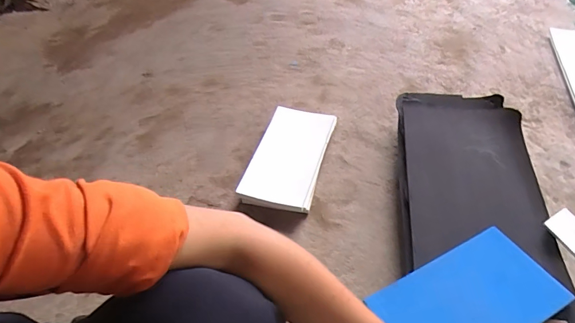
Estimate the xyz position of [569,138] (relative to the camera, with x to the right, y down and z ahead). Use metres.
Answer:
(0.663, -0.055, 0.851)

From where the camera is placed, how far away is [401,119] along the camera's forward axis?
0.837 meters

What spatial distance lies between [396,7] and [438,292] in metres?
1.094

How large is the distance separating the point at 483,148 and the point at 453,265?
0.308 metres

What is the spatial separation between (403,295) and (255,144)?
0.516 metres

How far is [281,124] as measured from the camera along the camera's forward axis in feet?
3.082

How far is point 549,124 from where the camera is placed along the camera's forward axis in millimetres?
885

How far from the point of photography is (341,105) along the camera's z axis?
1003 millimetres

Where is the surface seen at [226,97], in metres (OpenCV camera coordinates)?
(-0.180, -0.190, 1.067)

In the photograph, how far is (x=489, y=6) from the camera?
1.266 meters

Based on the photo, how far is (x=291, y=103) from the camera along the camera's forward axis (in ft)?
3.352

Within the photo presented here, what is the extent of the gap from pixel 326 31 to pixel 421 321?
1.006 metres

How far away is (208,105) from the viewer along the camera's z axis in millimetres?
1055

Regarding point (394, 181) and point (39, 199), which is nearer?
point (39, 199)

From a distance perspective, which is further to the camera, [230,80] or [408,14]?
[408,14]

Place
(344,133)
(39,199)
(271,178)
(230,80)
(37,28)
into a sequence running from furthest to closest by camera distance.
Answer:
(37,28) > (230,80) > (344,133) > (271,178) > (39,199)

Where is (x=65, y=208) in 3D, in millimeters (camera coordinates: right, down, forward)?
(-134, 28, 219)

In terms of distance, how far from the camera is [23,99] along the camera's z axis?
119.8 centimetres

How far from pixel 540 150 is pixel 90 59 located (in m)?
1.336

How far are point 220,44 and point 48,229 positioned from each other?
1124mm

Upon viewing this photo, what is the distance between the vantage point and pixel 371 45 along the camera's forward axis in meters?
1.182

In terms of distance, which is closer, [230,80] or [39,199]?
[39,199]

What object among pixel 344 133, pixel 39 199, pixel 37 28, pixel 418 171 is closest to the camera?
pixel 39 199
